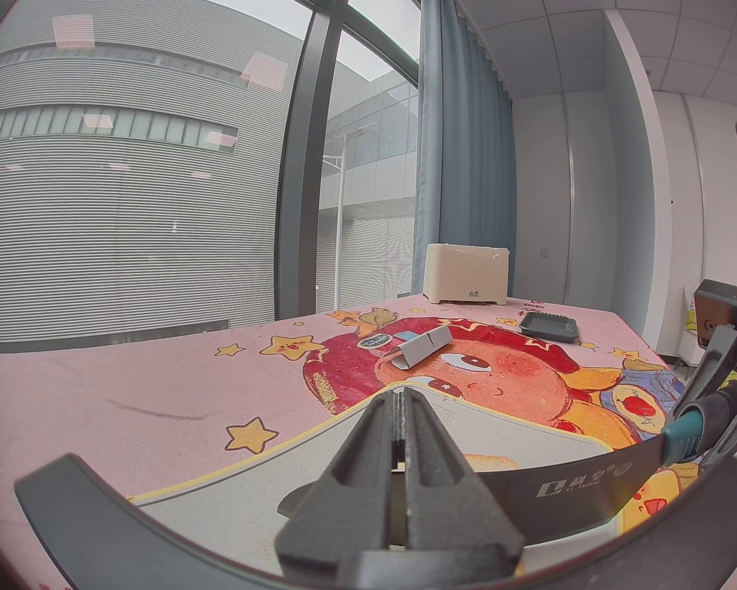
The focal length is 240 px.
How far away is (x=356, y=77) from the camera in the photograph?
0.85 meters

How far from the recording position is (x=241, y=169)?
0.68m

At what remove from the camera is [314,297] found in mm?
796

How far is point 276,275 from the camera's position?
2.786 feet

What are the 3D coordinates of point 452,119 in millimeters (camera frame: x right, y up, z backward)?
(420, 895, -984)

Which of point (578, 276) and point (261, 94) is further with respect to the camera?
point (578, 276)

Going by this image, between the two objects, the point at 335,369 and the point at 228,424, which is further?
the point at 335,369

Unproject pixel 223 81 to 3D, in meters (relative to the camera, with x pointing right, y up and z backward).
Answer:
(-0.503, 0.687, -0.542)

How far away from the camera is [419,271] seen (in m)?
1.13

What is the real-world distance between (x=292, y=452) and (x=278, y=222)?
32.08 inches

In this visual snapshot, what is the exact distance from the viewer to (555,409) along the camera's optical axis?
17.2 centimetres

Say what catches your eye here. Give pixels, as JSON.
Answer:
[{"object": "teal collar", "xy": [683, 437]}]

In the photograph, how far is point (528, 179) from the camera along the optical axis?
7.535ft

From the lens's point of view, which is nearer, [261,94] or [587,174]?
[261,94]

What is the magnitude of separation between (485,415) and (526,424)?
0.04 meters

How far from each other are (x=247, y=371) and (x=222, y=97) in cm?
86.0

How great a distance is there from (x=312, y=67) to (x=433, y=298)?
3.051 ft

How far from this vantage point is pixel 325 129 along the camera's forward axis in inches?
27.50
